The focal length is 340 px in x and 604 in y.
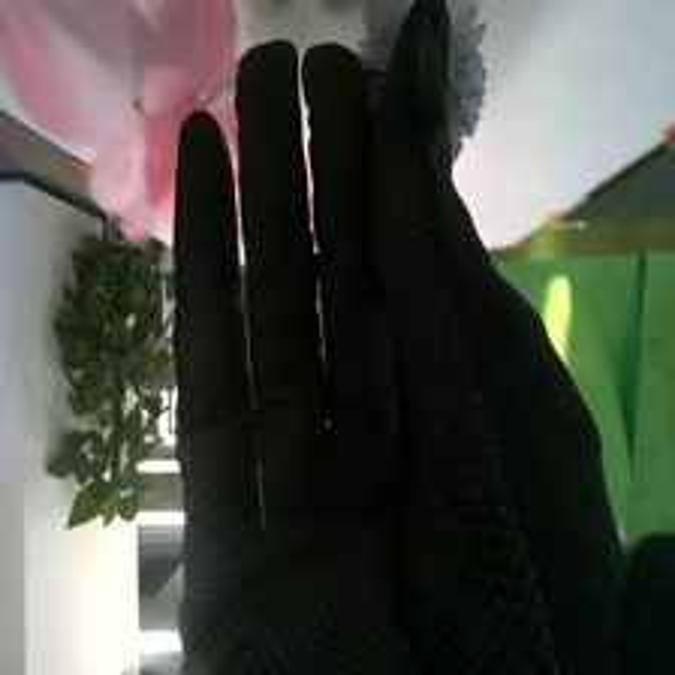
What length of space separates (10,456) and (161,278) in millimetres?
1095

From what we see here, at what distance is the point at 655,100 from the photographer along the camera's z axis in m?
0.156

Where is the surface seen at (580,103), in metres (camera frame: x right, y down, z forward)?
(0.110, -0.060, 0.155)

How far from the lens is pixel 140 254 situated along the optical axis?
258.7 centimetres

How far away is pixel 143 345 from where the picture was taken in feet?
8.405

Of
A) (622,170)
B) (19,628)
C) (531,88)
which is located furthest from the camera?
(19,628)

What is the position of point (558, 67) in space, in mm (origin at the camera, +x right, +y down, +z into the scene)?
(91, -63, 140)

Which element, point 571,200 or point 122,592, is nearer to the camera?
point 571,200

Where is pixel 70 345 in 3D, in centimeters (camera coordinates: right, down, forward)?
(-191.6, 3.9, 239.4)

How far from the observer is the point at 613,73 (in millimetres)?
141

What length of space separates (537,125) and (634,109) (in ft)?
0.135

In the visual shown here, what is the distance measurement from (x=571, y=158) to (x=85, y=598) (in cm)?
322.6

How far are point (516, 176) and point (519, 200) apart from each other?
0.036 m

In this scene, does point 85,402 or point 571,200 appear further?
point 85,402

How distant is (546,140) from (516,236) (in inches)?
6.08

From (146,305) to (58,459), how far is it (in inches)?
31.61

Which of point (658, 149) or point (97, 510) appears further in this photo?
point (97, 510)

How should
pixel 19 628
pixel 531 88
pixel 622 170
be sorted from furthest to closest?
pixel 19 628, pixel 622 170, pixel 531 88

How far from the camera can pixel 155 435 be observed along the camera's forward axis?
268.8 centimetres

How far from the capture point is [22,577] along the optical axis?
213.0 centimetres

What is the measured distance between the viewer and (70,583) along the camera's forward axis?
2370 mm

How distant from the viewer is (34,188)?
229.2cm

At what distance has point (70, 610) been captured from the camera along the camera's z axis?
93.19 inches
